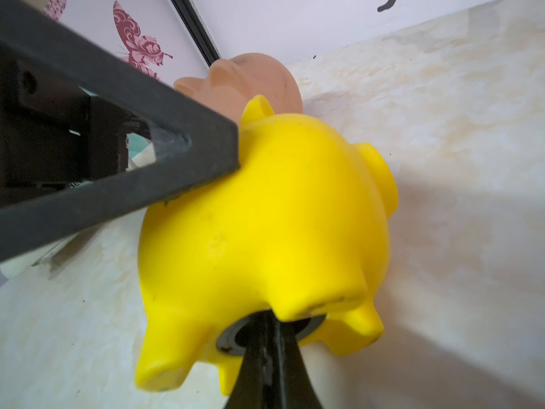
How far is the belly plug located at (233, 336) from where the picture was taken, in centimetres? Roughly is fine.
I'd say 8 centimetres.
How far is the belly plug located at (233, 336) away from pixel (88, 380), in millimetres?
Somewhere around 184 millimetres.
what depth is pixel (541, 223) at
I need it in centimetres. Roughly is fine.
Its depth is about 11 centimetres.
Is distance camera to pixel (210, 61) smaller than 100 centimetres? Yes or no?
Yes
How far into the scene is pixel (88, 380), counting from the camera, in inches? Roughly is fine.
Somewhere near 7 inches.
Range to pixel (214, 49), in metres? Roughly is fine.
Estimated at 0.65 metres.
